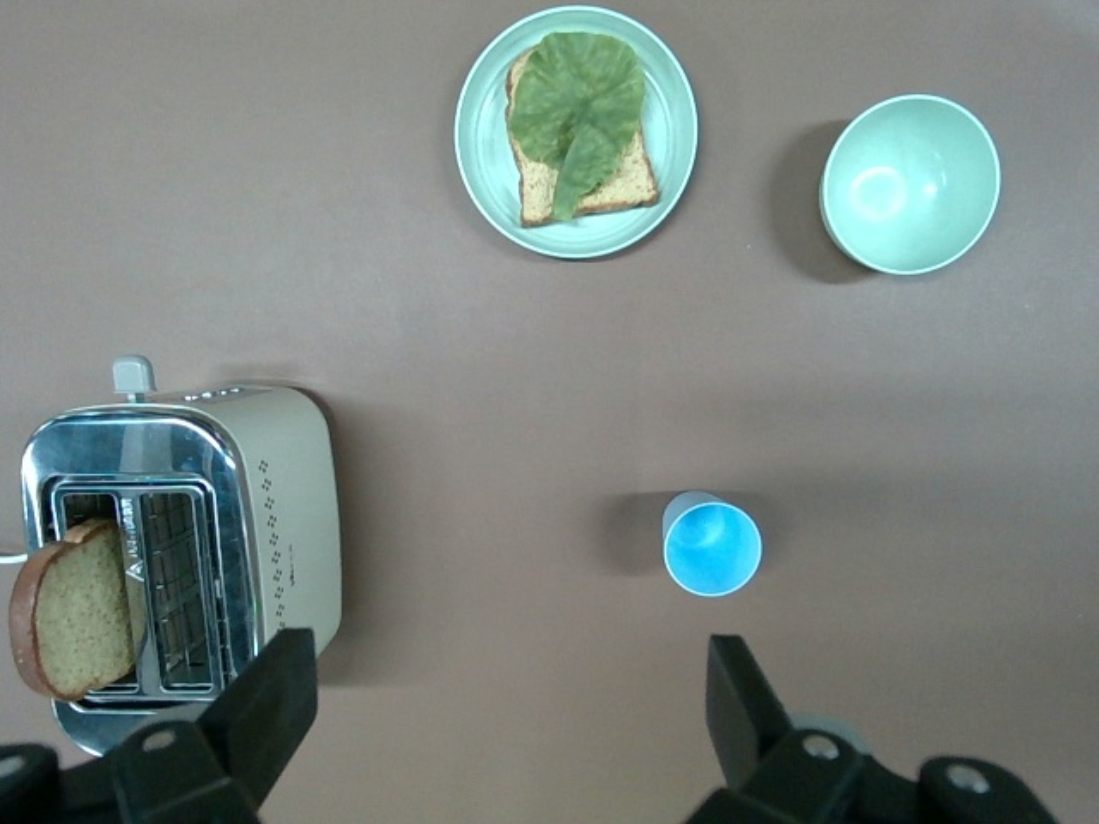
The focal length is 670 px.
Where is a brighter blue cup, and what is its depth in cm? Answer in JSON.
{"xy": [711, 539], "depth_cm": 59.2}
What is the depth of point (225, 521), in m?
0.437
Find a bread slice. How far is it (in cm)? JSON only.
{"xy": [66, 610], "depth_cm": 41.7}
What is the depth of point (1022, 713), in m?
0.622
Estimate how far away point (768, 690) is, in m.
0.125
